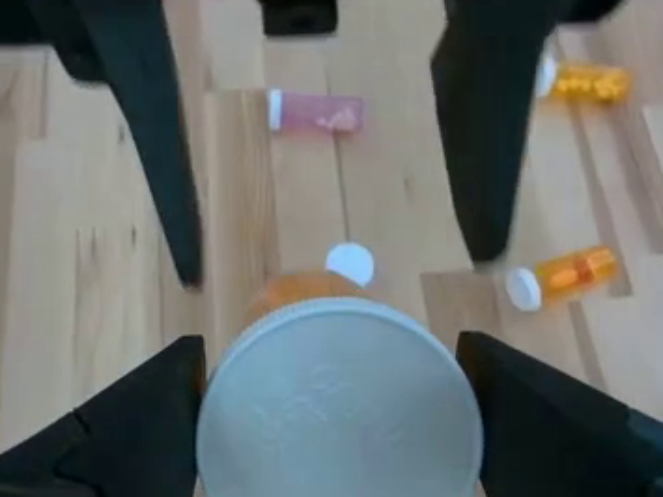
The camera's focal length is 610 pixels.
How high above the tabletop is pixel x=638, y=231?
about 0 cm

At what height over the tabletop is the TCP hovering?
about 26 cm

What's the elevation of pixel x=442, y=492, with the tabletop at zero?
about 27 cm

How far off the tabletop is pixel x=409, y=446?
about 27 cm

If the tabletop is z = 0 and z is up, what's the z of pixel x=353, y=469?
about 27 cm

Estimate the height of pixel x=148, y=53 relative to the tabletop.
about 26 cm

